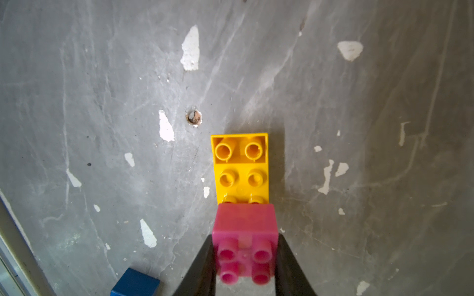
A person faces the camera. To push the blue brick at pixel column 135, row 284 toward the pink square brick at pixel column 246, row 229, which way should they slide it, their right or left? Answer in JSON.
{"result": "left"}
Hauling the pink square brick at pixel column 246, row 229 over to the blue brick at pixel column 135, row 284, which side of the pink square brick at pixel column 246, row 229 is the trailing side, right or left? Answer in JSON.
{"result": "right"}
